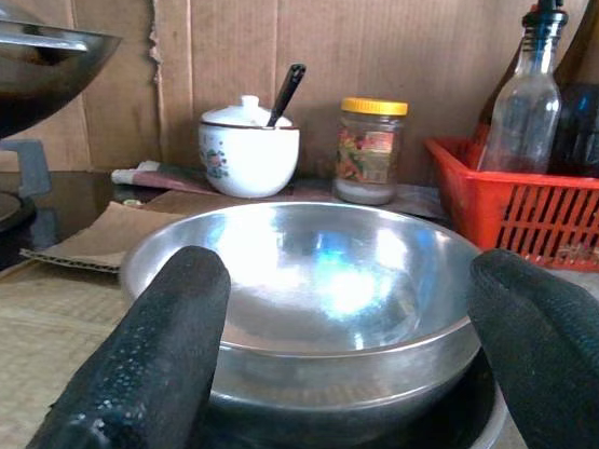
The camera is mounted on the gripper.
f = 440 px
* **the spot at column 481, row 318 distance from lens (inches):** 4
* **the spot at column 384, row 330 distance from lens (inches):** 9
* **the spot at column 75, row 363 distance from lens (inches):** 8
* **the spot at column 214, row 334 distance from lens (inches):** 4
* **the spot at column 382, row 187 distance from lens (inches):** 20
